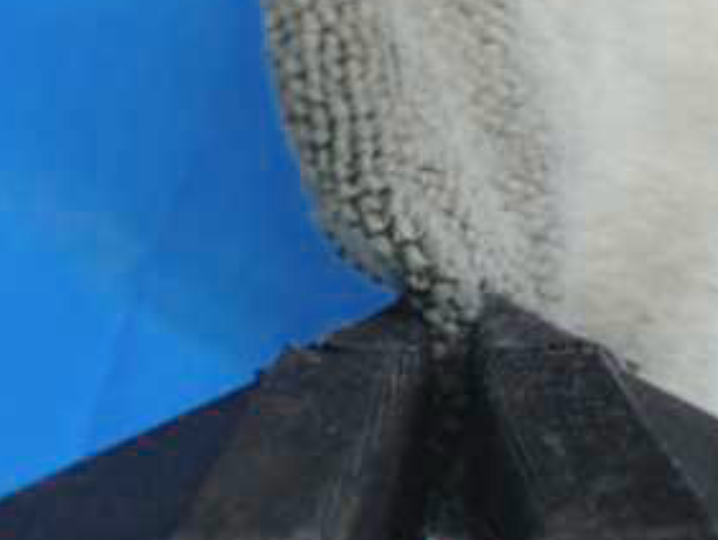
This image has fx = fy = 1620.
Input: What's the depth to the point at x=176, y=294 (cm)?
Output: 37.2 centimetres
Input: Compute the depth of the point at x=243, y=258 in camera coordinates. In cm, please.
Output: 37.1 centimetres
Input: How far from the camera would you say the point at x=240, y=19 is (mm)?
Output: 380 millimetres
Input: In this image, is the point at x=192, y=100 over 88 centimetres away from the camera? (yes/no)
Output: no
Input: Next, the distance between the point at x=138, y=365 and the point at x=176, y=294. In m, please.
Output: 0.018 metres
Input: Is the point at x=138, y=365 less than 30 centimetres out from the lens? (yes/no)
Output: no
